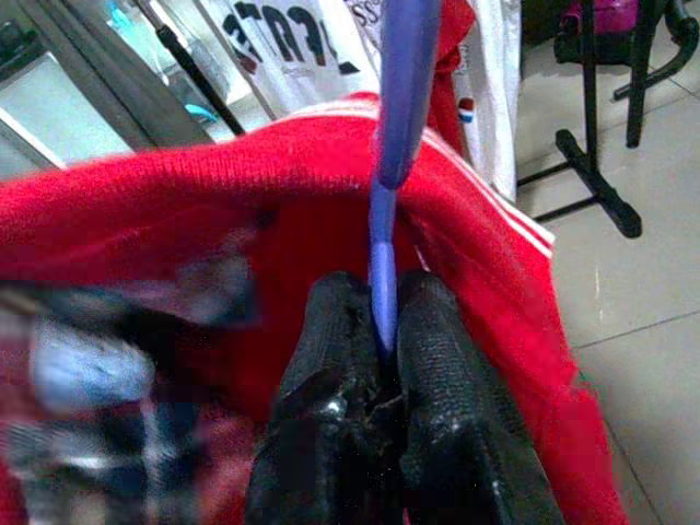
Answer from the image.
Q1. Say the depth of the point at (426, 196). Round it.
A1. ~9 centimetres

Q2. What's the depth to the point at (671, 283)? Round it.
A2. ~82 centimetres

Q3. What depth would a depth sensor at the camera report for the point at (586, 301)? Round it.
A3. ~86 centimetres

Q4. Looking at this photo, what's the depth of the point at (499, 66)? Round it.
A4. ~68 centimetres

